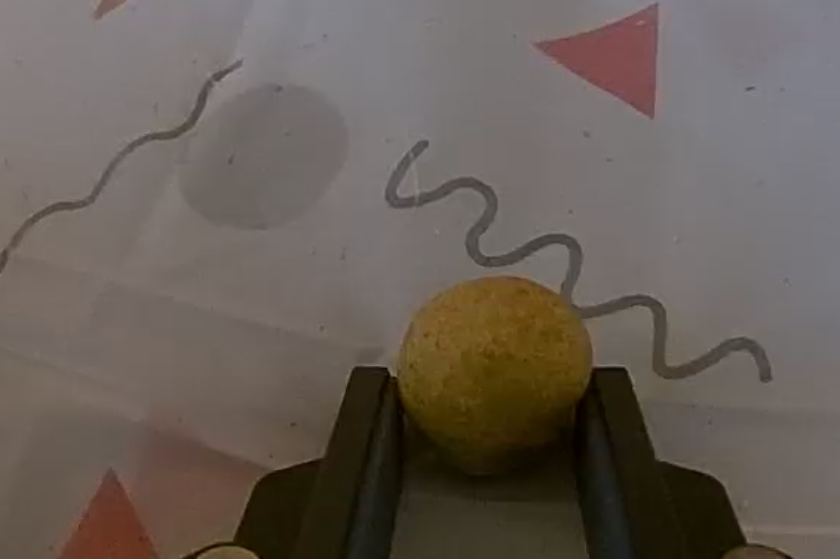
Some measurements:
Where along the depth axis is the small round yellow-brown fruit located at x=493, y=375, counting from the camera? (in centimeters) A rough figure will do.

about 11 centimeters

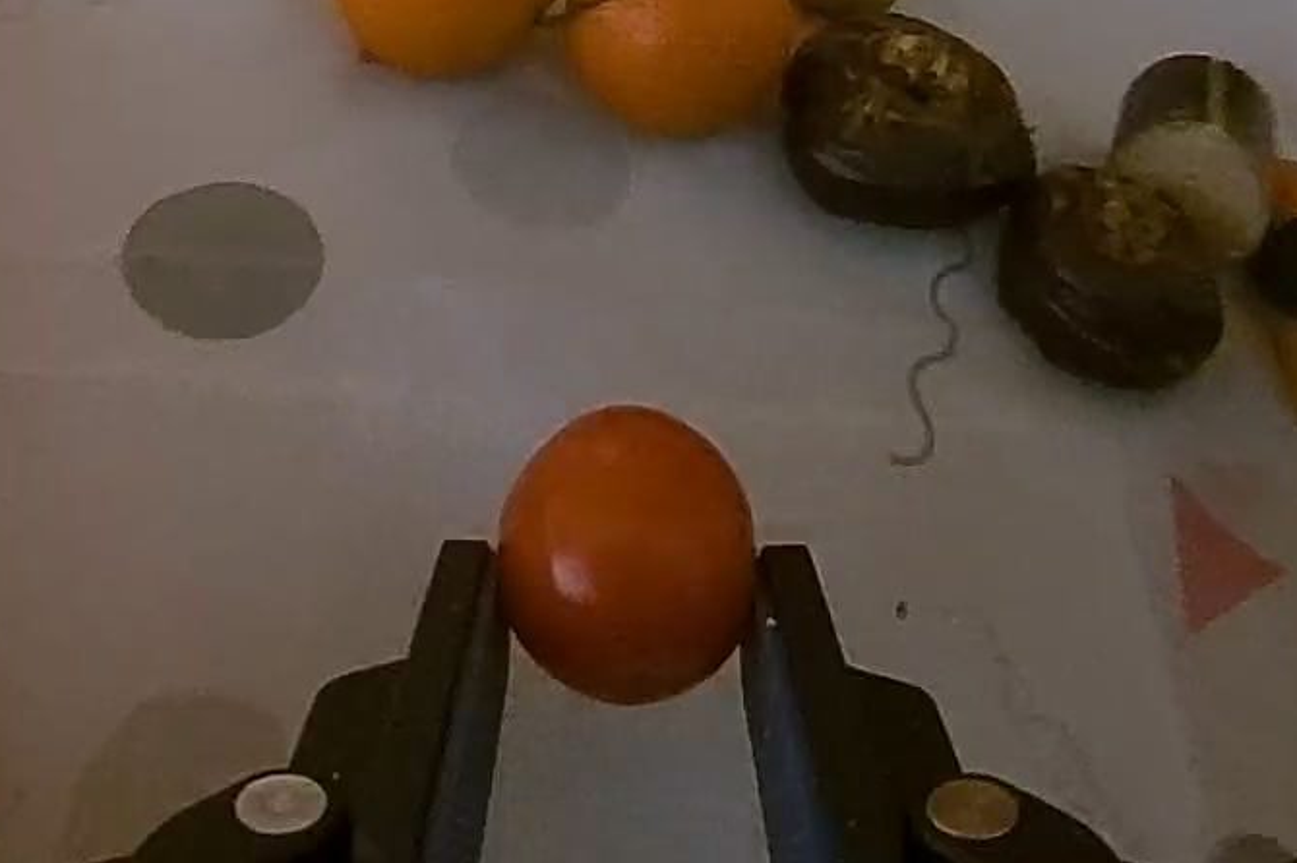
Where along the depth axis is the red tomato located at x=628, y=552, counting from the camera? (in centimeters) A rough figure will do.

about 11 centimeters

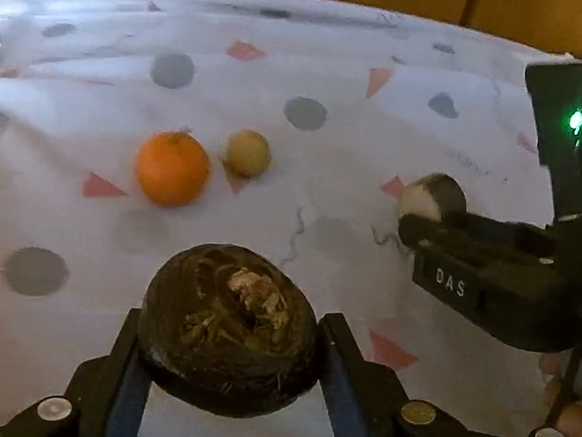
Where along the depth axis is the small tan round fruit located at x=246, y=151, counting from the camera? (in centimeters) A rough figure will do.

about 26 centimeters

